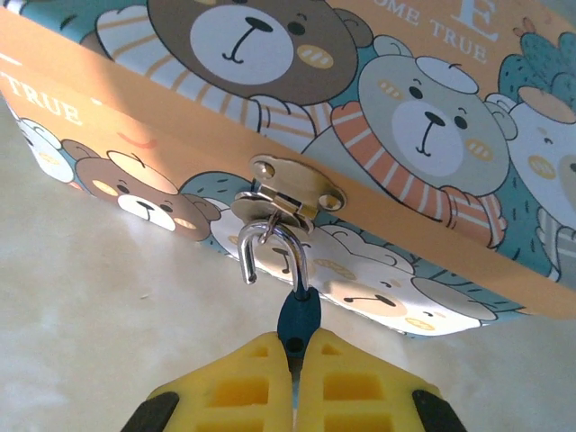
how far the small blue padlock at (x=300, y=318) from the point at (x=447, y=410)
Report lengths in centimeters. Roughly 4.3 centimeters
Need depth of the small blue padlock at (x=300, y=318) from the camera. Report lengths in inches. Roughly 3.7 inches
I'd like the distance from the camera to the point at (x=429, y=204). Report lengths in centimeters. Roughly 7.2 centimeters
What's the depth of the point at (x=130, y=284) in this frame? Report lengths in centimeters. Roughly 11.8 centimeters
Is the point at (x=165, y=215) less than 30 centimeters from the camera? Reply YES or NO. YES
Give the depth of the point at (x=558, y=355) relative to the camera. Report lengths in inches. Roughly 6.4 inches
